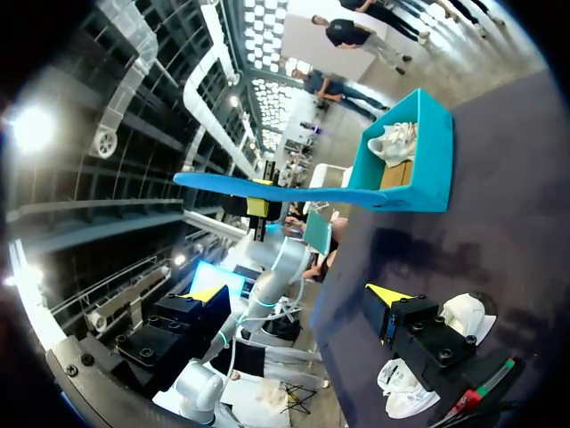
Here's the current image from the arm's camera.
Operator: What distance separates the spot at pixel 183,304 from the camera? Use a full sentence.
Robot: Relative to the camera, the spot at pixel 183,304 sits at a depth of 6.9 centimetres.
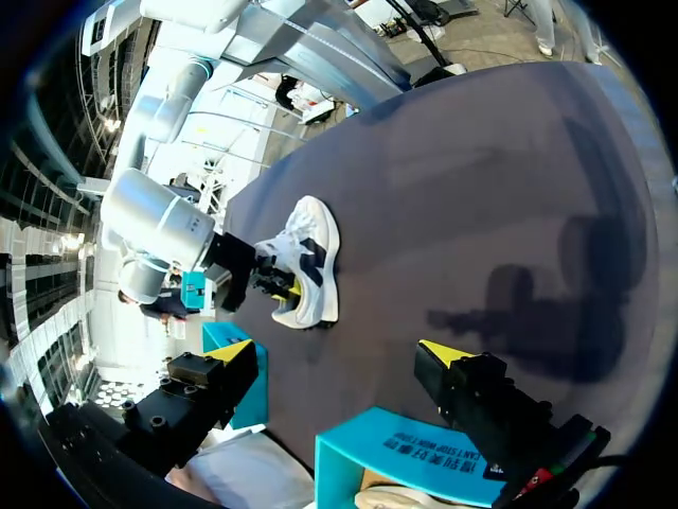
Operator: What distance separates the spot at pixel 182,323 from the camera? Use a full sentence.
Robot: Relative to the camera, the spot at pixel 182,323 sits at a depth of 541.4 centimetres.
